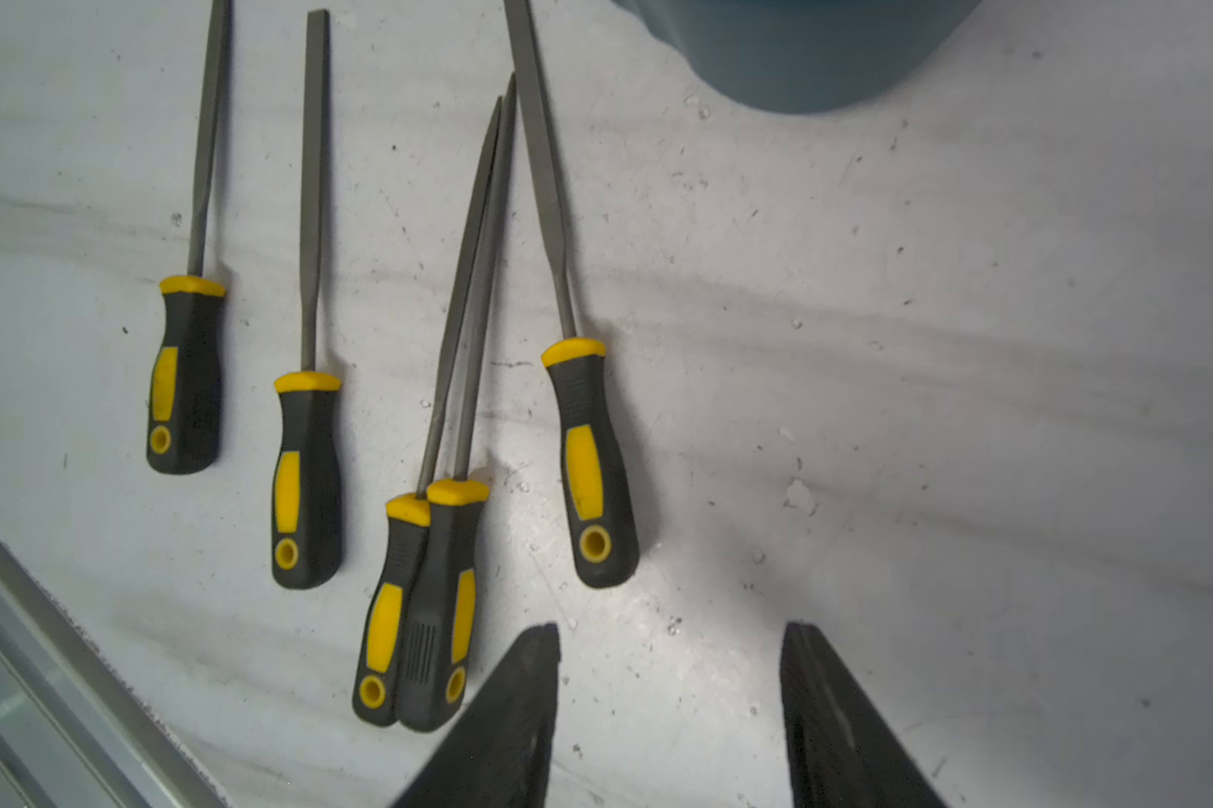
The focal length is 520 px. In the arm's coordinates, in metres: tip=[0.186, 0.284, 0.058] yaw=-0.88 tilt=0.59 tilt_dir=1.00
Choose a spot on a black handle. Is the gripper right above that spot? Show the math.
Black handle: at (184, 412)
Going straight down, the gripper lands at: (711, 578)
Error right in the picture: about -0.169 m
Error up in the picture: about 0.040 m
Picture right, in the arm's axes = (cos(yaw), sin(yaw)) = (cos(-0.88), sin(-0.88)) = (0.637, -0.771)
Picture up, in the arm's axes = (-sin(yaw), cos(yaw)) = (0.771, 0.637)
Move = error right * picture right + error up * picture up = -0.169 * (0.637, -0.771) + 0.040 * (0.771, 0.637) = (-0.077, 0.156) m
Goal = tip + move = (0.186, 0.284) + (-0.077, 0.156) = (0.109, 0.440) m
Distance to move = sqrt((-0.077)^2 + 0.156^2) = 0.174 m
Lined up (within 0.02 m)? 0.174 >= 0.02, so no
